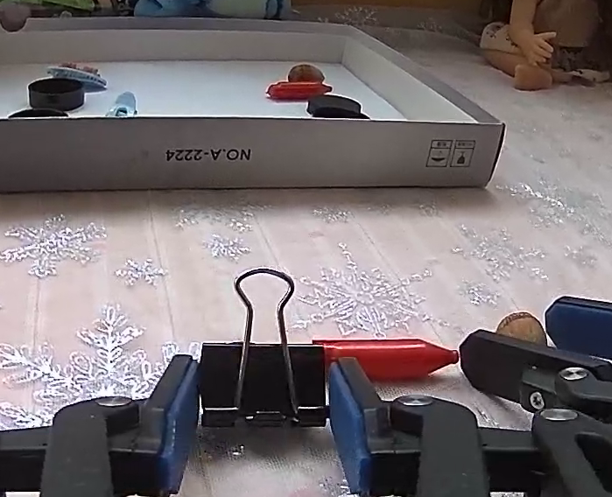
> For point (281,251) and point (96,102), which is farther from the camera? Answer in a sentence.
Between point (281,251) and point (96,102), the more distant from the lens is point (96,102).
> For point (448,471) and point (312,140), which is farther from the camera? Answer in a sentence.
Between point (448,471) and point (312,140), the more distant from the lens is point (312,140).
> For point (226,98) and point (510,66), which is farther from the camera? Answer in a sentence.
Between point (226,98) and point (510,66), the more distant from the lens is point (510,66).
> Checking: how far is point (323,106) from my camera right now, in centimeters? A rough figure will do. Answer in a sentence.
Seen from the camera, point (323,106) lies at a depth of 38 centimetres.
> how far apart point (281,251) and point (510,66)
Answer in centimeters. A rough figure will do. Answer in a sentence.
The distance of point (281,251) from point (510,66) is about 41 centimetres.
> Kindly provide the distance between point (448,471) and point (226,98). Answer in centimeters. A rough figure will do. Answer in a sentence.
From point (448,471) to point (226,98) it is 35 centimetres.
